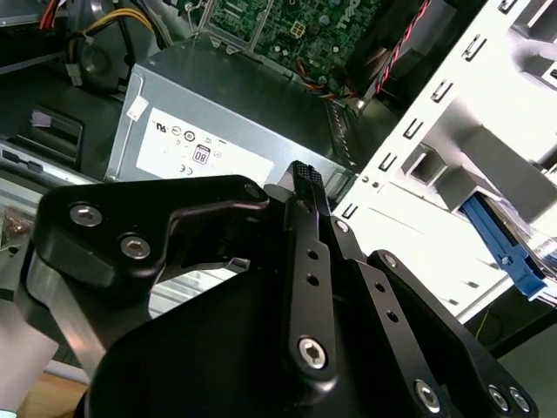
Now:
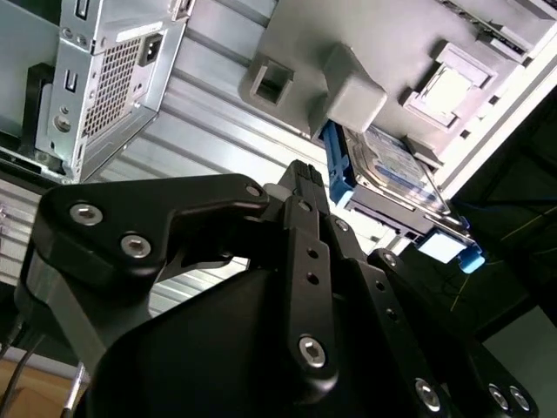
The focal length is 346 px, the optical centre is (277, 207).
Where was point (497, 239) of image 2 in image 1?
hidden
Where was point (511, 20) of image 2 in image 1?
out of view
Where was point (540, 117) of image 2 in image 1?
out of view
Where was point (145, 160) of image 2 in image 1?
hidden
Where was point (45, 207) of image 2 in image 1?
on the gripper
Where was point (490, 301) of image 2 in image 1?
[515, 314]
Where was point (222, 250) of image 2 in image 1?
on the gripper
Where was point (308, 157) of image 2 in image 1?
[429, 218]
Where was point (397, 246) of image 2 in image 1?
[495, 293]
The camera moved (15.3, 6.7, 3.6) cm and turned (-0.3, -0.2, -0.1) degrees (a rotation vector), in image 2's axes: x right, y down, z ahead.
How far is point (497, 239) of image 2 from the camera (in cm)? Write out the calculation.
Match in image 1: hidden, so can't triangulate
Depth by eye ≈ 141.3 cm
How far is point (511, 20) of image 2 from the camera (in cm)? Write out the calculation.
Match in image 1: out of view, so can't triangulate
Depth by eye ≈ 29.1 cm
